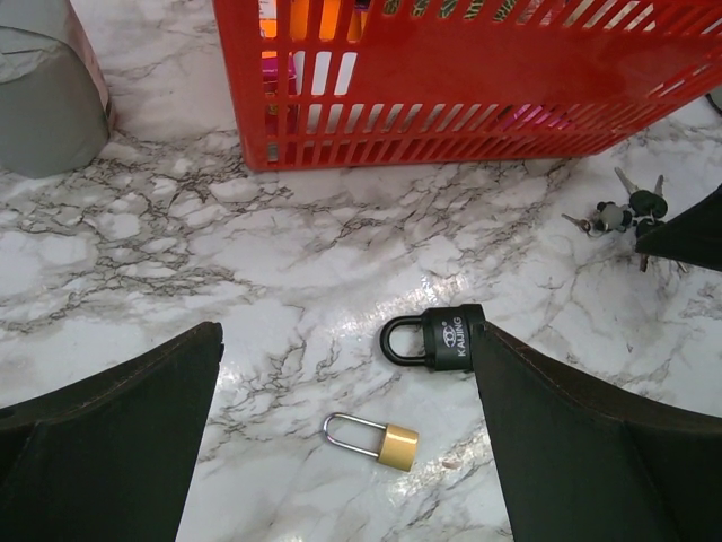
The small brass padlock @ (397,452) is the target. Which way does the red basket @ (562,78) have to move in the image to reach it, right or left?
left

Using the wrist camera's axes, express the position of the red basket @ (562,78) relative to the marble @ (153,242) as left/right, up/down and forward/back distances.
right by 307 millimetres, then up by 115 millimetres, then back by 33 millimetres

Using the small brass padlock @ (397,452) as the origin, is the marble @ (153,242) up or down along the image's vertical axis?
up

Would the small brass padlock @ (397,452) be narrow enough for fingers opened to 14 millimetres?
no

